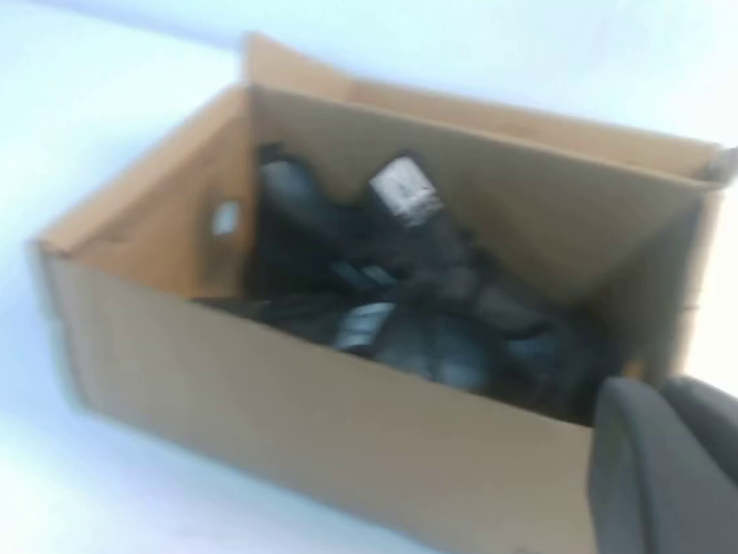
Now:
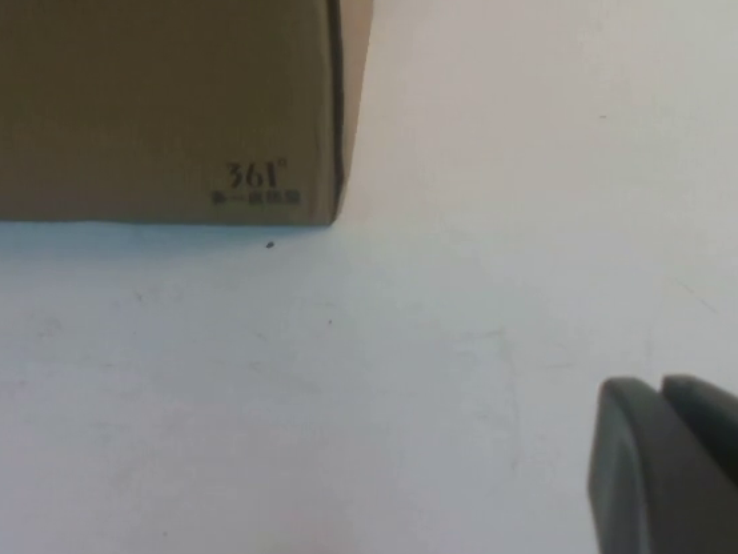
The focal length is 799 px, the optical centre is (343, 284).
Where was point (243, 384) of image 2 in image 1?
out of view
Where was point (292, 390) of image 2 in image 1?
out of view
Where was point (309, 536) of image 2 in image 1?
out of view
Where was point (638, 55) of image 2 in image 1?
out of view
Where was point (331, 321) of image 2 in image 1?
out of view
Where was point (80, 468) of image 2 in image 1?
out of view
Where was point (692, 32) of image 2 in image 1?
out of view
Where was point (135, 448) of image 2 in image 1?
out of view
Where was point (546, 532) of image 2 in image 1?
out of view
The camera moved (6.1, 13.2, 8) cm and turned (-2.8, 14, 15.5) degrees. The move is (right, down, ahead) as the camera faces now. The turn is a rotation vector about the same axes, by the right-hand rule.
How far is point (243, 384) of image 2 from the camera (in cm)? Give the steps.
In image 1: out of view, so can't triangulate
Depth ~ 27.9 cm
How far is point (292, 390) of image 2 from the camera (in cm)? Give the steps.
In image 1: out of view, so can't triangulate
Depth ~ 27.5 cm
